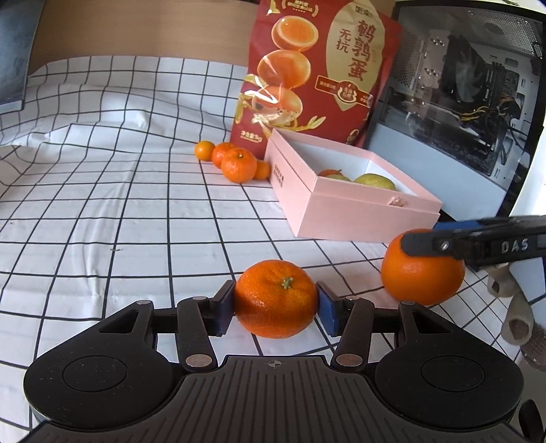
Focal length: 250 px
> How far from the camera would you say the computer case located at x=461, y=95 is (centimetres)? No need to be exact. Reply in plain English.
The computer case located at x=461, y=95 is at a depth of 31 cm.
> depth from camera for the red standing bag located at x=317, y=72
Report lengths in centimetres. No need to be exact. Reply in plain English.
From the lens, the red standing bag located at x=317, y=72 is about 37 cm away.
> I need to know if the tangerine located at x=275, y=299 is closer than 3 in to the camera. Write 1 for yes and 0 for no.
0
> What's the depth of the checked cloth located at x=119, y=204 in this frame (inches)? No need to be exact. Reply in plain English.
The estimated depth of the checked cloth located at x=119, y=204 from the camera is 9 in.
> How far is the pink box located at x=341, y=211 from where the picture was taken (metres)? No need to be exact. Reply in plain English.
Seen from the camera, the pink box located at x=341, y=211 lies at a depth of 0.25 m.
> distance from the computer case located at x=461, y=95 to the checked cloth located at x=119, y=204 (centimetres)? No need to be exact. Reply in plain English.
As the crow flies, the computer case located at x=461, y=95 to the checked cloth located at x=119, y=204 is 53 cm.
